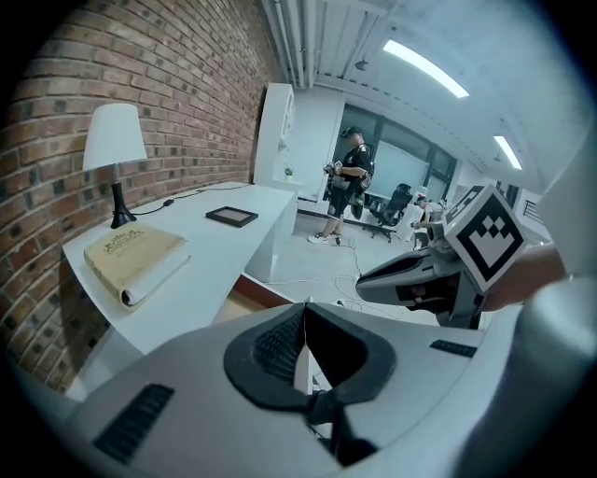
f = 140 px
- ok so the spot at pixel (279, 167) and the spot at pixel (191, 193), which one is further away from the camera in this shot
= spot at pixel (279, 167)
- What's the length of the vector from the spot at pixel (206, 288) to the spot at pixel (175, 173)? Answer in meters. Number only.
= 0.77
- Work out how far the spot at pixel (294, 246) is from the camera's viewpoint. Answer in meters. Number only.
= 1.86
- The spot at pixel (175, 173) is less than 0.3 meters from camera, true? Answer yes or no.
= no
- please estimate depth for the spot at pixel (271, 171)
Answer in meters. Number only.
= 1.60
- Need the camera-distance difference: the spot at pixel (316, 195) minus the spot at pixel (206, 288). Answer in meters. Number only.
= 1.68
